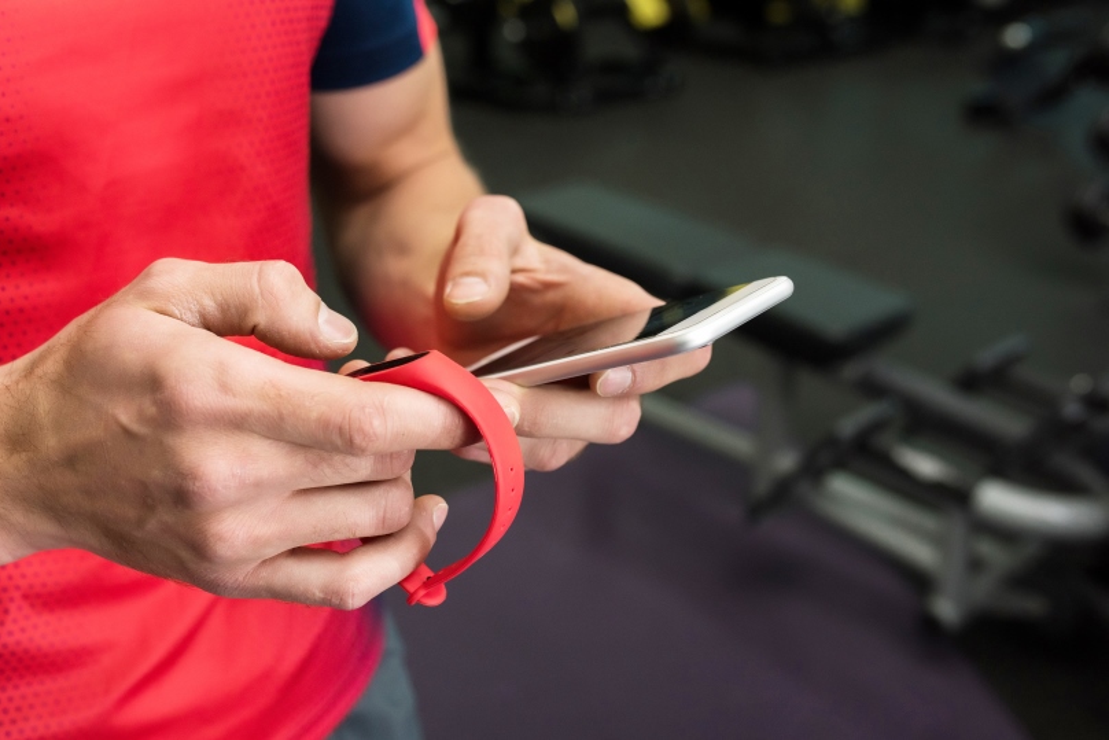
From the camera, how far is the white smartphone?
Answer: The white smartphone sits about 16 inches away.
